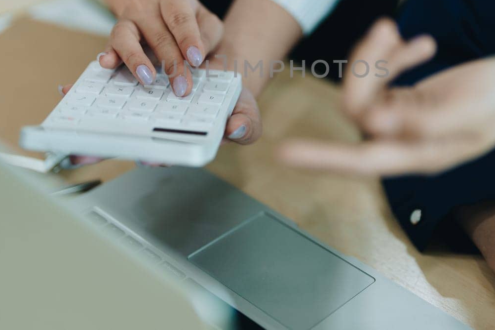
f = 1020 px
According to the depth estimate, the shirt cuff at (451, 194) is 0.782 m from the camera.
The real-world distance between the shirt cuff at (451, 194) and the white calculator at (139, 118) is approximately 0.254 m.
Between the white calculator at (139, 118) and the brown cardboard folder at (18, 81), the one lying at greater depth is the brown cardboard folder.
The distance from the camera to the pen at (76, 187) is 0.768 m.
